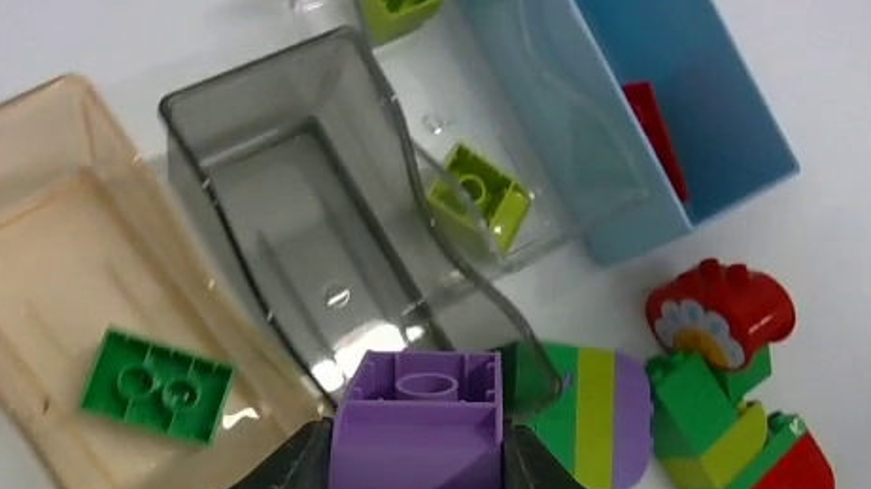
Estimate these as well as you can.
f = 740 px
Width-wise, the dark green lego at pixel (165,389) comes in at 30 mm.
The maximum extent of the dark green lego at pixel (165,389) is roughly 47 mm.
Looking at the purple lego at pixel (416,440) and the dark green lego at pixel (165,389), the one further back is the dark green lego.
